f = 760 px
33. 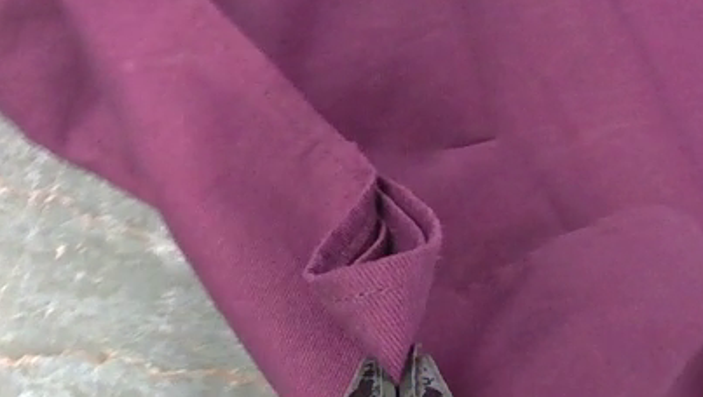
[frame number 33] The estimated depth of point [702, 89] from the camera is 0.35 m.
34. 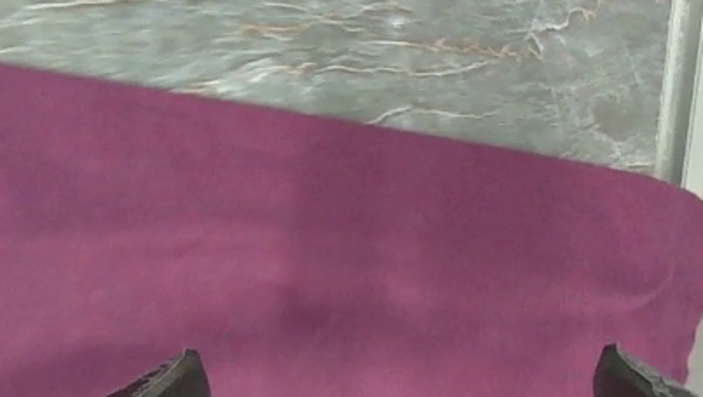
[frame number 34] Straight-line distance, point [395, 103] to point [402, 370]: 0.07 m.
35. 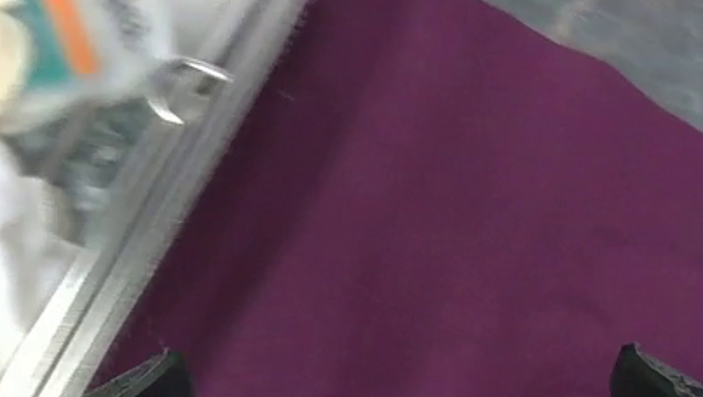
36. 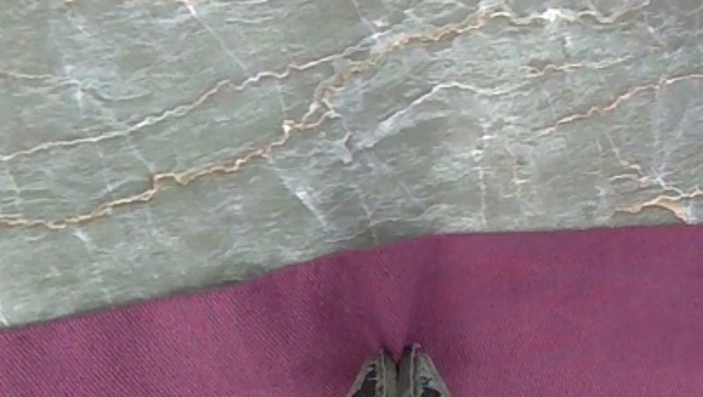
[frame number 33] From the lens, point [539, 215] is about 0.32 m away.
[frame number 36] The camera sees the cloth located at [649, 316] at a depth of 0.16 m.
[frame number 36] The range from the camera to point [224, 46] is 0.15 m.
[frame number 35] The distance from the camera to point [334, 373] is 0.24 m.
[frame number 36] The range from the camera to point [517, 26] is 0.16 m.
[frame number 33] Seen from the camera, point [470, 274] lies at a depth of 0.30 m.
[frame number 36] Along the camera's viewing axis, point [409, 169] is 0.15 m out.
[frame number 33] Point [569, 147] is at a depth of 0.33 m.
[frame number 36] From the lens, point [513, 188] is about 0.16 m away.
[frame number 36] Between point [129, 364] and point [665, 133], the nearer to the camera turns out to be point [129, 364].
